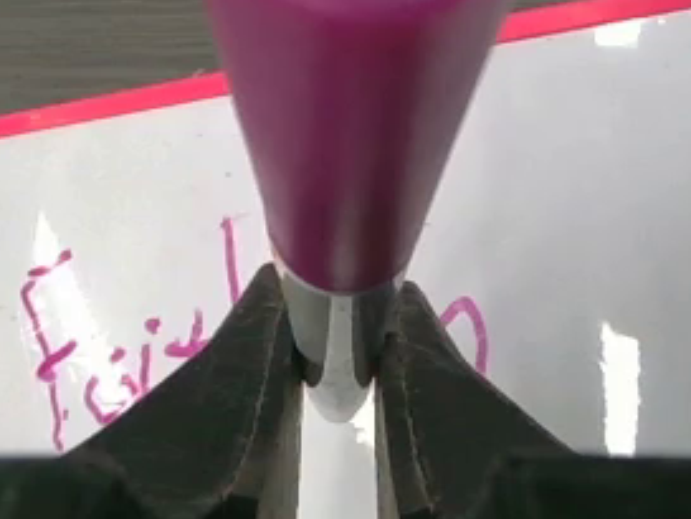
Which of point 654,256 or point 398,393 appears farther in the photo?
point 654,256

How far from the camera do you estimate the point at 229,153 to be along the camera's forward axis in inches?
9.08

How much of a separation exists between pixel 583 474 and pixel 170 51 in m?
0.48

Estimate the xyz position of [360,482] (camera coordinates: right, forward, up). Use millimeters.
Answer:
(4, 236, -52)

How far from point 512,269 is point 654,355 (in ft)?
0.11

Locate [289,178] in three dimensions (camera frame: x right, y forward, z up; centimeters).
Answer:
(-0.4, 6.4, 0.5)

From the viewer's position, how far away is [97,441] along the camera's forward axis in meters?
0.09

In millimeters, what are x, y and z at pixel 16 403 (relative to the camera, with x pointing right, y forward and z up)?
(-86, 265, -38)

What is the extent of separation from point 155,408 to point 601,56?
0.415ft

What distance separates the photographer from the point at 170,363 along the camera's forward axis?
24.6 centimetres

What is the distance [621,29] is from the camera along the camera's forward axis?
18.4cm

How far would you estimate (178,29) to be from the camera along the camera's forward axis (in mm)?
497

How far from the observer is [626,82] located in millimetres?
187

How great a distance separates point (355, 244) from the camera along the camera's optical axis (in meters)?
0.07

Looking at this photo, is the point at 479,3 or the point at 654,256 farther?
the point at 654,256

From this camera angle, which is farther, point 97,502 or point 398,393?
point 398,393

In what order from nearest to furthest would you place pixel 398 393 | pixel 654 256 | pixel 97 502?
pixel 97 502 → pixel 398 393 → pixel 654 256

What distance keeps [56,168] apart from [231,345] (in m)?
0.15

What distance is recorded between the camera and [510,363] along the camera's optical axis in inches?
8.36

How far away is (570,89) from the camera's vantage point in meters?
0.19

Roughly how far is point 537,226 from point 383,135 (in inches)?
5.90

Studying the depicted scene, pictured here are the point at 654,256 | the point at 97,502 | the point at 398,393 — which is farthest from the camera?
the point at 654,256
